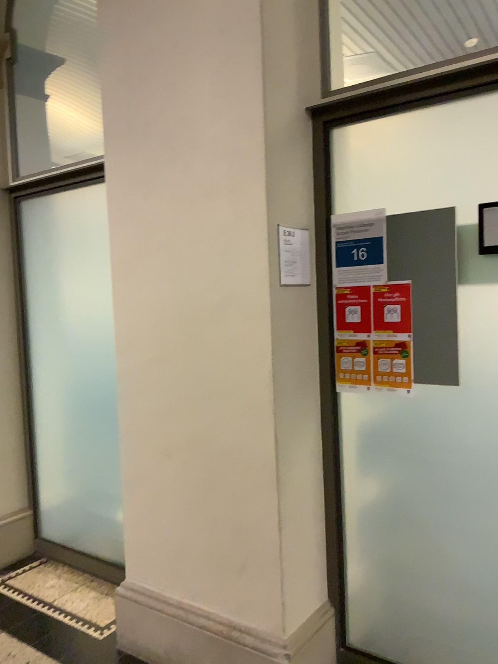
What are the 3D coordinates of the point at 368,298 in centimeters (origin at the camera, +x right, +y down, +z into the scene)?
(44, -10, 203)

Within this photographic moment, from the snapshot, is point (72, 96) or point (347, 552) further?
point (72, 96)

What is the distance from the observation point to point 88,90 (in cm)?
344

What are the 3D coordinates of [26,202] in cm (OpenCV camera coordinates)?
(-131, -72, 326)

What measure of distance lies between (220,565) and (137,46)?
205 cm

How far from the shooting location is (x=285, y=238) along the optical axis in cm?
195

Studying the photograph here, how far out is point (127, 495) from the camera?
238 cm

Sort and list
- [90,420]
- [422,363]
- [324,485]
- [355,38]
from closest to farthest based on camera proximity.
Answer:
[422,363]
[324,485]
[355,38]
[90,420]

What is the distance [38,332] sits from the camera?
332 centimetres

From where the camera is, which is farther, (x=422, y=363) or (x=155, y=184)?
(x=155, y=184)

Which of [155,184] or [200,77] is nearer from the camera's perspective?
[200,77]

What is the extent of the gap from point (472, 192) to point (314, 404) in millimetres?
910

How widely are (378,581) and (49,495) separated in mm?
2157

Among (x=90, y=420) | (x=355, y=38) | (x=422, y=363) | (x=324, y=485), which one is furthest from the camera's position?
(x=90, y=420)

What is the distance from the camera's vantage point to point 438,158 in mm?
1872

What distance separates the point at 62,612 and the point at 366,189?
2.35 m

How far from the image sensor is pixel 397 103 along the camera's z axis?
192 cm

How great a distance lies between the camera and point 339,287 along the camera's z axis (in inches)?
82.9

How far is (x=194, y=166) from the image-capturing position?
2055 mm

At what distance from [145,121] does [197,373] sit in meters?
1.01

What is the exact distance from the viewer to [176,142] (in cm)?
210

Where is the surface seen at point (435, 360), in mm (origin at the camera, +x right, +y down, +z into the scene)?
(645, 123, 1898)

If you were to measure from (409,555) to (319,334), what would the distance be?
87 centimetres
